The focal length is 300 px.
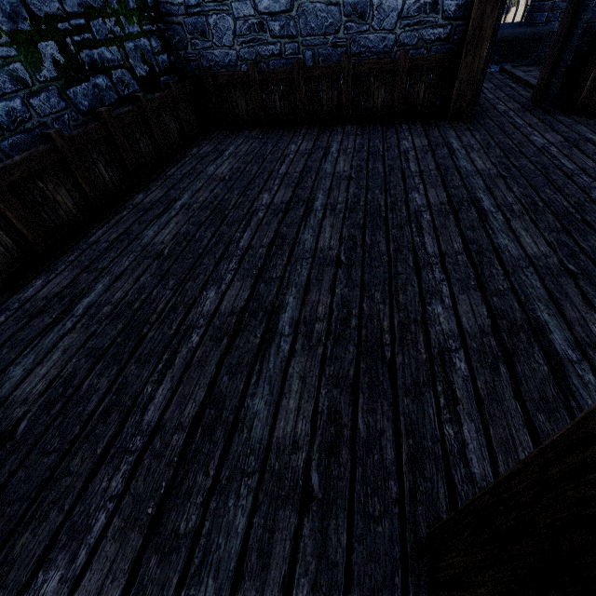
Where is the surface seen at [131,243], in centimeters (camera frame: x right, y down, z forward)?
(-200, -66, 359)

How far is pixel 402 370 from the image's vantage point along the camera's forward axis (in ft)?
6.77

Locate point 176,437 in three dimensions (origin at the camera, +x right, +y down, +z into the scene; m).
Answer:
(-0.76, 0.88, 1.87)

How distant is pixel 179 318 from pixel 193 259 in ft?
2.88

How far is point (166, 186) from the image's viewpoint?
4738mm

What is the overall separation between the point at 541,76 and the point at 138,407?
850cm

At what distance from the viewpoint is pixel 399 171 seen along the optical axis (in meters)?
4.36

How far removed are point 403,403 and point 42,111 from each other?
519cm

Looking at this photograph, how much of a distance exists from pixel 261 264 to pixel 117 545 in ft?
7.53

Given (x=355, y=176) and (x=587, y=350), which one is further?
(x=355, y=176)

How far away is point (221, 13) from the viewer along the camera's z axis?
18.0 feet

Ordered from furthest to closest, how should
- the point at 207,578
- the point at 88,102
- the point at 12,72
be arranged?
the point at 88,102 → the point at 12,72 → the point at 207,578

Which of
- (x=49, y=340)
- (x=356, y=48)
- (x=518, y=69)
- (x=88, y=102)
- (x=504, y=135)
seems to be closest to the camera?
(x=49, y=340)

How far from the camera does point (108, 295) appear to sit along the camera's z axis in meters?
2.93

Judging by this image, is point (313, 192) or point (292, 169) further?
point (292, 169)

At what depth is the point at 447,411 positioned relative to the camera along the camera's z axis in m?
1.84

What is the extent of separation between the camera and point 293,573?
54.5 inches

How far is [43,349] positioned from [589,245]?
5000mm

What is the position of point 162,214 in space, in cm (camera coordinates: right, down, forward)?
(-185, -114, 406)

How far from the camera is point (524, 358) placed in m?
2.04

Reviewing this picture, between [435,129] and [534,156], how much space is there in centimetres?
183

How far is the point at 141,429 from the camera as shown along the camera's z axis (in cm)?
193

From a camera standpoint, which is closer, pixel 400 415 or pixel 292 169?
pixel 400 415
